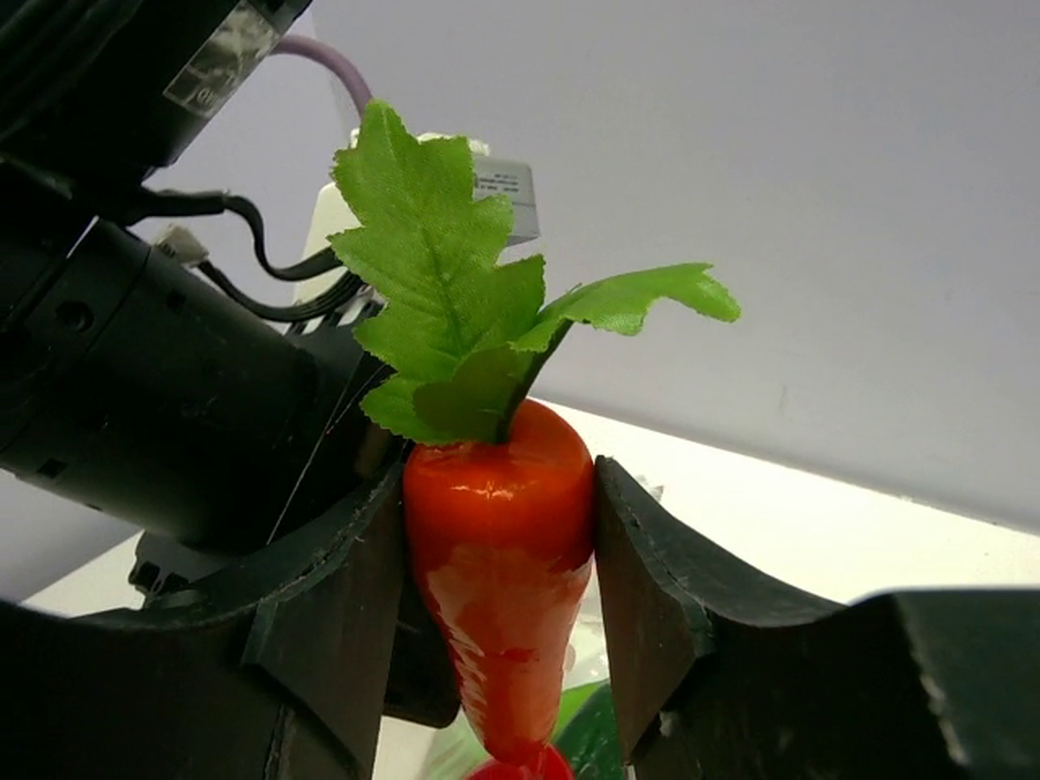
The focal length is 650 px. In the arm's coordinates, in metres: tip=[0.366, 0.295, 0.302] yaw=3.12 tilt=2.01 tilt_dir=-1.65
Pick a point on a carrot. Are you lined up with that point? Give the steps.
Carrot: at (467, 332)
Going straight down, the gripper lands at: (540, 692)
Gap right in the image ~ 0.000 m
Gap up in the image ~ -0.016 m (as if seen from straight overhead; perspective puts the point's pixel above the landing spot)
Image right, in the arm's axes = (cos(yaw), sin(yaw)) = (cos(3.12), sin(3.12)) = (-1.000, 0.022)
Image up, in the arm's axes = (-sin(yaw), cos(yaw)) = (-0.022, -1.000)
Move = gap right * image right + gap up * image up = 0.000 * (-1.000, 0.022) + (-0.016) * (-0.022, -1.000) = (0.000, 0.016) m
New position = tip + move = (0.366, 0.295) + (0.000, 0.016) = (0.366, 0.311) m
Length of the move = sqrt(0.000**2 + 0.016**2) = 0.016 m
Lined up (within 0.02 m)? 0.016 < 0.02, so yes
